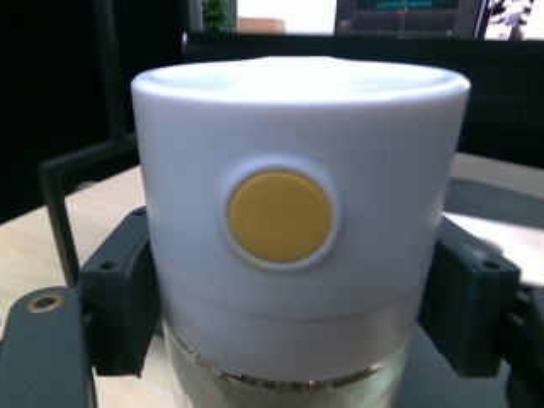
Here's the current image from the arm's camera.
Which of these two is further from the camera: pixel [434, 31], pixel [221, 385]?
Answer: pixel [434, 31]
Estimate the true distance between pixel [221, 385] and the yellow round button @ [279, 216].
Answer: 0.039 meters
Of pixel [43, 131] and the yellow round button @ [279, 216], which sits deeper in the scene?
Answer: pixel [43, 131]
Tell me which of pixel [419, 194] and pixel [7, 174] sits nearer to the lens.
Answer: pixel [419, 194]
